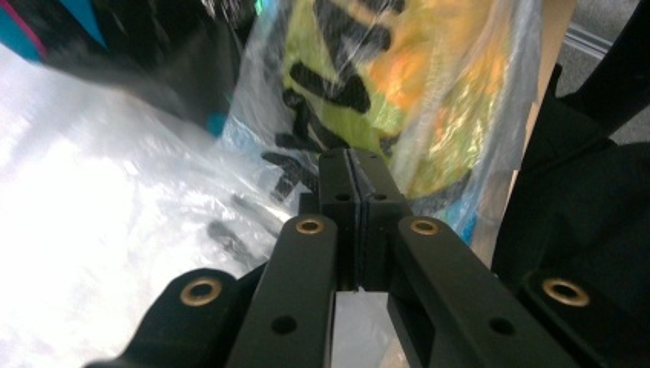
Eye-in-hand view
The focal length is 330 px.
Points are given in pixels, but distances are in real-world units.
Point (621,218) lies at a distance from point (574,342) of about 23.0 cm.
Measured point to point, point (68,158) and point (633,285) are 30.7 cm apart.
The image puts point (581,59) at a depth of 84.1 cm.
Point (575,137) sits 28.4 cm from the camera.
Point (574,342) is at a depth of 4.9 cm.
